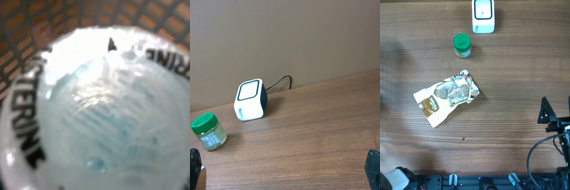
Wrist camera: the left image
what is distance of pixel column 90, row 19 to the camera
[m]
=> Roughly 0.319 metres.
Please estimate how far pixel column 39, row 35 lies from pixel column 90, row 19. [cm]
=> Roughly 10.0 centimetres.
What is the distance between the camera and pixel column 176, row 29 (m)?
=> Roughly 0.238 metres.
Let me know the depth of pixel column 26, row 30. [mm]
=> Roughly 246 millimetres.
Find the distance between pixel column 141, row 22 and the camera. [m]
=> Roughly 0.265 metres.
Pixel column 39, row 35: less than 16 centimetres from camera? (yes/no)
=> No.
